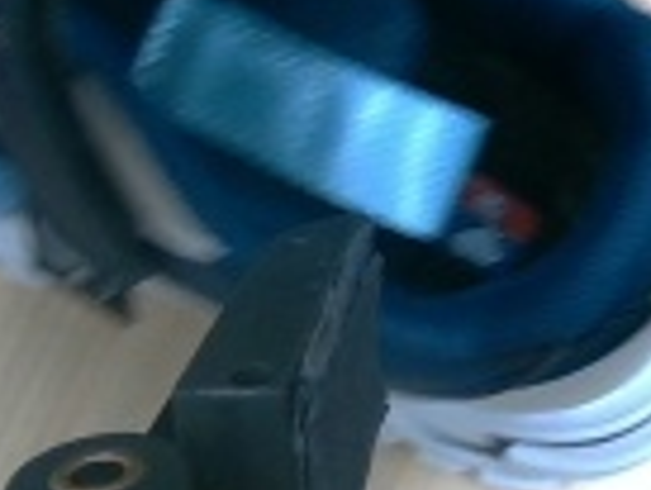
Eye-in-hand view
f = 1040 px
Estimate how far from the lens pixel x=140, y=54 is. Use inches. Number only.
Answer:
6.2
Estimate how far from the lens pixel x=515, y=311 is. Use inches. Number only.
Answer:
5.3
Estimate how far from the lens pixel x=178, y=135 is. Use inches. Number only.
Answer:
6.2
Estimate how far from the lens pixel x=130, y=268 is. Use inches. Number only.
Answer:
6.5
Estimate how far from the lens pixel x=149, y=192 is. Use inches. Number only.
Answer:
6.1
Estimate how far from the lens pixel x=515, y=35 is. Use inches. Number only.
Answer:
6.2
